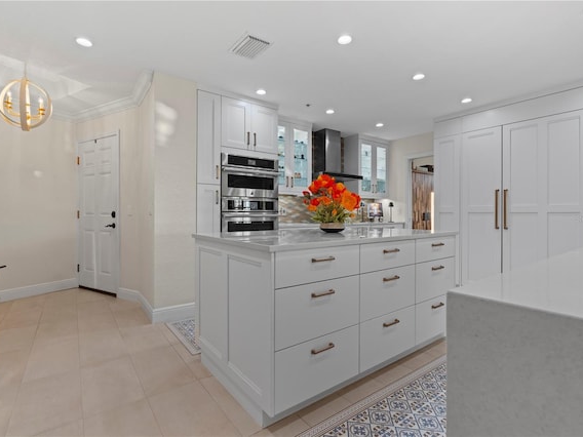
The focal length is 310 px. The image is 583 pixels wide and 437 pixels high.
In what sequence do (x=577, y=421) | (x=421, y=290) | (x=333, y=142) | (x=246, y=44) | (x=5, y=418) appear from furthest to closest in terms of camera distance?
(x=333, y=142) → (x=246, y=44) → (x=421, y=290) → (x=5, y=418) → (x=577, y=421)

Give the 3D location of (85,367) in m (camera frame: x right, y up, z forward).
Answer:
(-1.42, -1.03, 2.06)

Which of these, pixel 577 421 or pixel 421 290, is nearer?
pixel 577 421

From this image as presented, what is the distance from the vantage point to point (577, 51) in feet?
9.25

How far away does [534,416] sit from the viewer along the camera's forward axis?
14.8 inches

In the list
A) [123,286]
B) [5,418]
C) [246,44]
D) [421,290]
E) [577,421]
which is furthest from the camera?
[123,286]

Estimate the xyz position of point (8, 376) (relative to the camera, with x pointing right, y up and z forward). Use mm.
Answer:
(-1822, -1021, 1915)

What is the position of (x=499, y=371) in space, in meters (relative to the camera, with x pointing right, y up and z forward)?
(0.27, -0.20, 0.40)

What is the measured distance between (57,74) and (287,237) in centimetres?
315

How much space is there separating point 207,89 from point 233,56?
0.73 metres

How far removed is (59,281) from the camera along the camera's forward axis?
13.3 ft

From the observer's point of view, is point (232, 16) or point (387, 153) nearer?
point (232, 16)

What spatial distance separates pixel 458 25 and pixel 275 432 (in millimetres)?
2988

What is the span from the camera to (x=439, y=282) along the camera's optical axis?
2.33m

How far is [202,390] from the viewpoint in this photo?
1.81 meters

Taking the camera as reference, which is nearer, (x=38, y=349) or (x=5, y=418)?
(x=5, y=418)

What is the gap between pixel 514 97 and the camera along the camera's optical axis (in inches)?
153

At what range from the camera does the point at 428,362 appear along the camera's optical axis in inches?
85.1

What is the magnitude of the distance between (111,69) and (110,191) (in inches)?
62.4

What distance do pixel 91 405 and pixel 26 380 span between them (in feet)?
2.05

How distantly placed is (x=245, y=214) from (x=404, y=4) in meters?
2.57

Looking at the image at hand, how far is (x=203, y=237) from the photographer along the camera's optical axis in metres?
1.99

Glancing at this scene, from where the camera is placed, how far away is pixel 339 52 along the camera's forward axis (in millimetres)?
2763
